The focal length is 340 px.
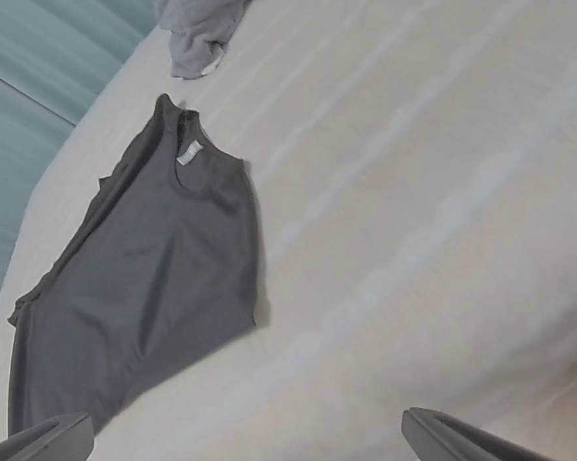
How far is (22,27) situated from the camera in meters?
1.136

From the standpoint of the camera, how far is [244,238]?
0.257 metres

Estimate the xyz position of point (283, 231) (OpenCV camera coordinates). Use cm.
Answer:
(-0.3, 0.1, 24.5)

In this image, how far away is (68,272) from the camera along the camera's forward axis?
18.97 inches

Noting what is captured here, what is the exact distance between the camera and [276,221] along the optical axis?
0.254 m

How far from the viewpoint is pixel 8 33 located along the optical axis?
1122 millimetres

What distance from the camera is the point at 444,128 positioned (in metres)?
0.200

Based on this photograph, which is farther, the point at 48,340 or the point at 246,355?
the point at 48,340

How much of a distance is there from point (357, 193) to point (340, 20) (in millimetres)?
224

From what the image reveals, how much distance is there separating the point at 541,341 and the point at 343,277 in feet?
0.390

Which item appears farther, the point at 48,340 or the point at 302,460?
the point at 48,340

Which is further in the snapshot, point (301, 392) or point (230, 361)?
point (230, 361)

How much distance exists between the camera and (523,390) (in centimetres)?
20.8

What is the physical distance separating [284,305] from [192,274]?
0.103 metres

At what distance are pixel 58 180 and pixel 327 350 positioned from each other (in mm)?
1110

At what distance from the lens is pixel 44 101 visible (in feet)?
4.582

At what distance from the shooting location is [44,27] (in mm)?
1188

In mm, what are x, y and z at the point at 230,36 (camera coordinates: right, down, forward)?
(-87, -316, 508)

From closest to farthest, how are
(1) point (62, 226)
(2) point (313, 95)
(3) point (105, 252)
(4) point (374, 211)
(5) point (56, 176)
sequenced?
(4) point (374, 211)
(2) point (313, 95)
(3) point (105, 252)
(1) point (62, 226)
(5) point (56, 176)

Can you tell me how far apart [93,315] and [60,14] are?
1572 millimetres

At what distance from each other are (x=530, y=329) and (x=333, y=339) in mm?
106

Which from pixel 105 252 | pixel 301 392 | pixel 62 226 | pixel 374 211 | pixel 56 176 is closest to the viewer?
pixel 301 392

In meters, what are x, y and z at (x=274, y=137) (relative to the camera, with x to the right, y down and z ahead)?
(-0.011, -0.084, 0.305)
